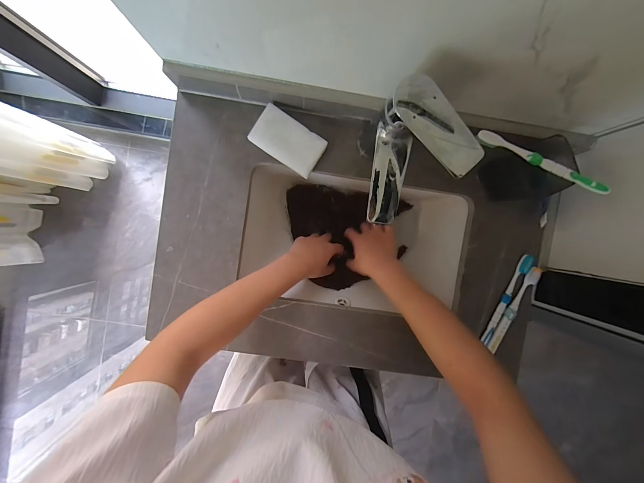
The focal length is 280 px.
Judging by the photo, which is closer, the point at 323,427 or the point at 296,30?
the point at 323,427

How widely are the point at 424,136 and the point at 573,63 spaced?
15.7 centimetres

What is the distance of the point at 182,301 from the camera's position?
432 mm

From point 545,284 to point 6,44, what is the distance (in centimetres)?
134.2

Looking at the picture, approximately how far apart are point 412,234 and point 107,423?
50.2 cm

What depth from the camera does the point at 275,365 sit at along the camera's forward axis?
573mm

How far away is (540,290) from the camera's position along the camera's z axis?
0.449 meters

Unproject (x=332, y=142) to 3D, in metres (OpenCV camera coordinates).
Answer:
(0.017, -0.153, 0.435)

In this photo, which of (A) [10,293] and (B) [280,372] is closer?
(B) [280,372]

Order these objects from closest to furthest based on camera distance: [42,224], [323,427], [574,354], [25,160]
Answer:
[323,427] < [25,160] < [42,224] < [574,354]

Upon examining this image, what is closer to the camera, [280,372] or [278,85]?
[278,85]

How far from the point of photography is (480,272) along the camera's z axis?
1.489ft

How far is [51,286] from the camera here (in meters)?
1.255

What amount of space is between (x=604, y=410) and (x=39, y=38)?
2.644 m

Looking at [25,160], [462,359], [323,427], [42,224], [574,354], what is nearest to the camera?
[323,427]

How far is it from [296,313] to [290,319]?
1.3cm

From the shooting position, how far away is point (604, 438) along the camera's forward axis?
1.357m

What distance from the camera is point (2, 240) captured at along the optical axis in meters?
1.076

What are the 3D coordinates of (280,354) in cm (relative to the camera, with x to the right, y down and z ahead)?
(-6.5, 17.7, 44.3)

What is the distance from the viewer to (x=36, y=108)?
1.069 meters

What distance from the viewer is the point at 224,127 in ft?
1.366

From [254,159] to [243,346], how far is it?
28.7 cm

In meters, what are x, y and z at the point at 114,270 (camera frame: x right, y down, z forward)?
(-0.912, 0.127, 1.238)
